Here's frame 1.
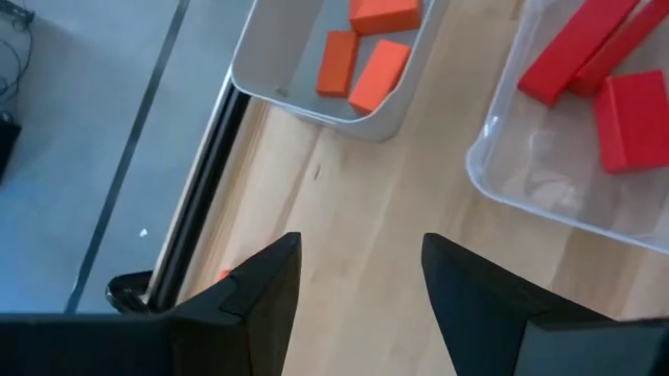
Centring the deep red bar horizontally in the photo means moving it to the left.
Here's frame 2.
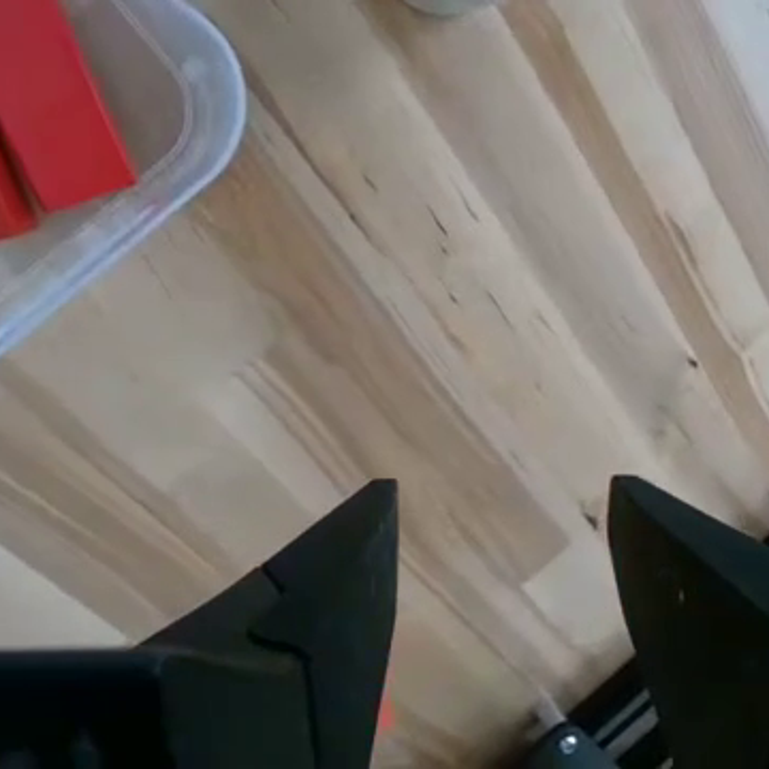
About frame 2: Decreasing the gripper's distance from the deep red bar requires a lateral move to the left.
